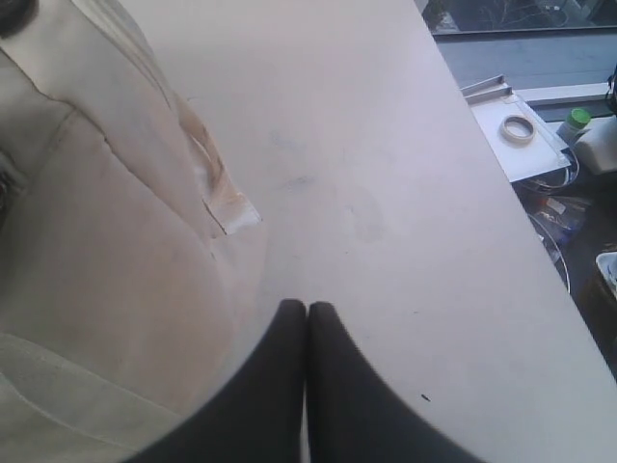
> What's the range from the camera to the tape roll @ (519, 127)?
4.5 feet
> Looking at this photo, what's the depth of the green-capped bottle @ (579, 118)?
4.5 feet
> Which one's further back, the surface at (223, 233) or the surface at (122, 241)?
the surface at (223, 233)
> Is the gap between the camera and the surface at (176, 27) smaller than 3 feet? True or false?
true
